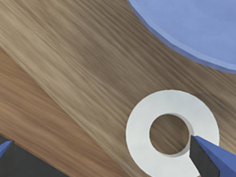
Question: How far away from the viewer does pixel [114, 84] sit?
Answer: It's about 21.5 cm away.

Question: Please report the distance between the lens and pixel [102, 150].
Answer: That's 20.9 cm.

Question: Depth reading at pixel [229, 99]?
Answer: 20.6 cm from the camera.

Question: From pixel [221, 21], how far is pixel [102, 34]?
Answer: Best guess: 9.9 cm.

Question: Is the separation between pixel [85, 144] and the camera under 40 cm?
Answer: yes

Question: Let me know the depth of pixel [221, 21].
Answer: Maybe 21.1 cm.

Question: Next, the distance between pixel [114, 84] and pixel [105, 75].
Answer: About 1.1 cm apart.

